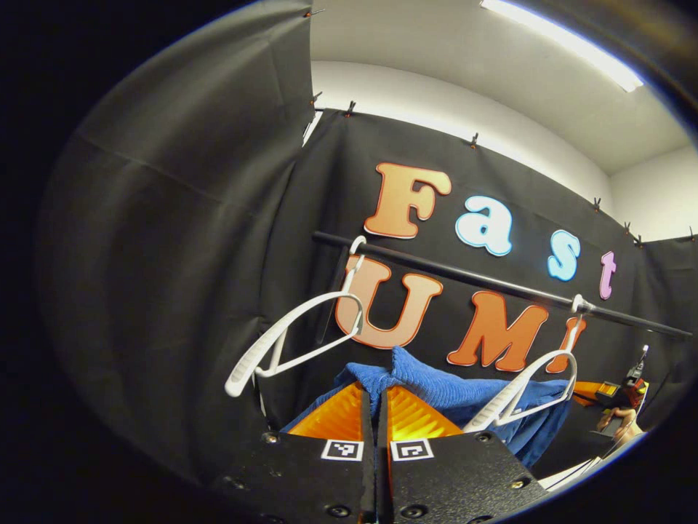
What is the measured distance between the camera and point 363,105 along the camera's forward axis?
0.876 meters

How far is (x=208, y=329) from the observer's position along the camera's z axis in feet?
1.823

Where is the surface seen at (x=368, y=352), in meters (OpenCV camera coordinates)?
(0.060, 0.341, 0.715)

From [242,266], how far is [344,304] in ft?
1.179

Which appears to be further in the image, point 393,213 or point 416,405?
point 393,213

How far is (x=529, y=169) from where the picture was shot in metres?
0.710

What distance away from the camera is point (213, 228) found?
52.2cm

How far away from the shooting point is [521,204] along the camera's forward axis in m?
0.692

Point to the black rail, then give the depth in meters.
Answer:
(495, 284), 0.253 meters

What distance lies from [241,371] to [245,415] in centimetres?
94.3

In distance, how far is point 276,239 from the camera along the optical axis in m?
0.810

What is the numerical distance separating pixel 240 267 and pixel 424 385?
0.682m

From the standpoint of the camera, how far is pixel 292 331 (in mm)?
786

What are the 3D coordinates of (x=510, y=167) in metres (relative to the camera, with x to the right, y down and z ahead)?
(0.660, -0.467, 0.727)

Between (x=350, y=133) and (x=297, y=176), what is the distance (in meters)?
0.312

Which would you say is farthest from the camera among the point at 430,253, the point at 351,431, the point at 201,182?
the point at 430,253

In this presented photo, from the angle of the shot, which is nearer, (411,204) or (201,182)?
(201,182)

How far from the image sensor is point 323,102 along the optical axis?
34.41 inches

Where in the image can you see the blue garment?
(451, 393)
